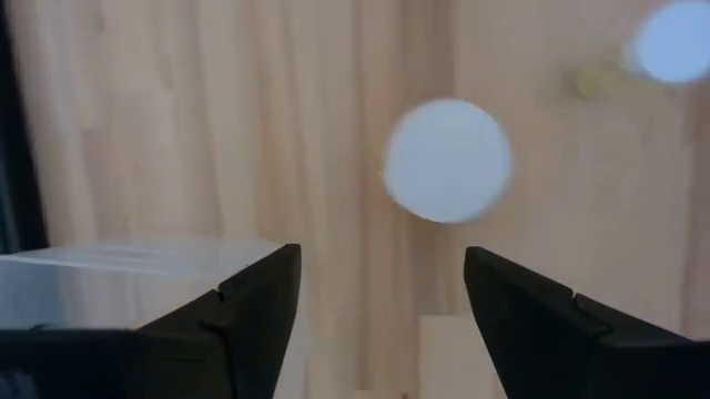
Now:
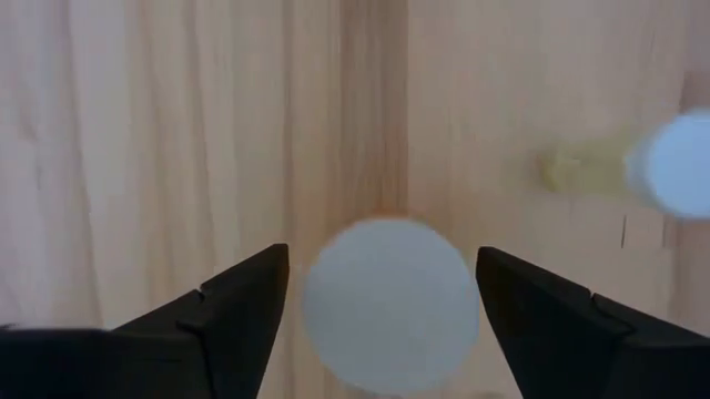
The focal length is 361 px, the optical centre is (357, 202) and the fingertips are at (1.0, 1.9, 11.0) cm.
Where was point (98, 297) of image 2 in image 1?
[222, 225]
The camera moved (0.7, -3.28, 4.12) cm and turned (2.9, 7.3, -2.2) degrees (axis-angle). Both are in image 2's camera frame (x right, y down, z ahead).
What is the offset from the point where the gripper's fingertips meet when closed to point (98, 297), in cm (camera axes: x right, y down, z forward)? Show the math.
Match in image 1: (222, 225)
Lens distortion: small
With the camera's turn undone = (222, 225) rotated by (-2.9, -7.3, 2.2) degrees = (165, 239)
Parallax in x = 165 - 98 = 67 px
Pixels from centre = 165 - 357 = -192 px
Depth = (focal length · move right - pixels from centre · move ahead) / parallax = (361 · 0.7 - (-192) · 4.12) / 67 = (252.7 - (-791.04)) / 67 = 1043.74 / 67 = 15.6 cm
Right of the camera ≈ -11.4 cm
Down from the camera ≈ 4.1 cm
Offset = (right, down, depth) - fingertips = (-11.4, 4.1, 15.6) - (1.0, 1.9, 11.0) = (-12.4, 2.2, 4.6) cm
Would closing now pinch that exact spot? no
